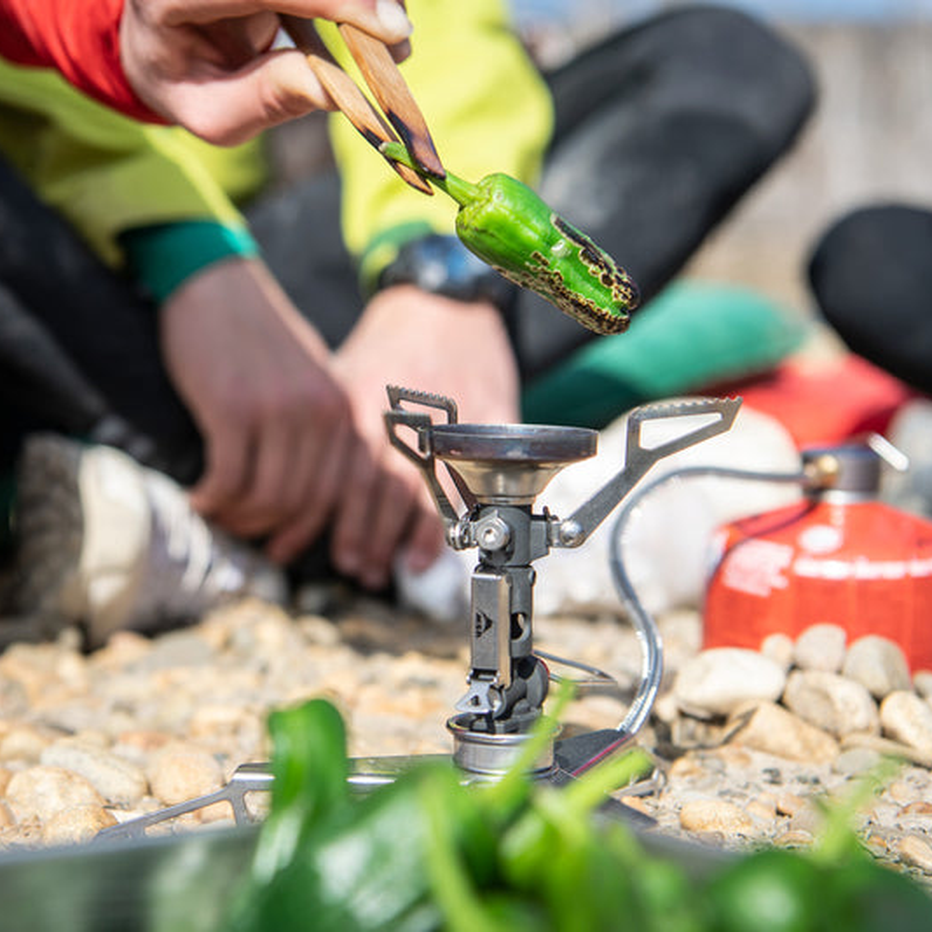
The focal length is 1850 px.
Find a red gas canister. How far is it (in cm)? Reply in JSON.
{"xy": [842, 569], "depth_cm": 77.3}
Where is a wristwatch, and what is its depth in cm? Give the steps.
Location: (447, 271)
Endpoints: (395, 259), (517, 290)
Span in the image = sqrt((517 - 395)^2 + (290 - 259)^2) = 126 px
Physical span: about 6.7 cm
Depth = focal length * physical span / span in the image = 1850 * 6.7 / 126 = 98.4 cm
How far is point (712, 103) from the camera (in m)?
1.126
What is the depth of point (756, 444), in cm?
107.2
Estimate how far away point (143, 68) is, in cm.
69.8
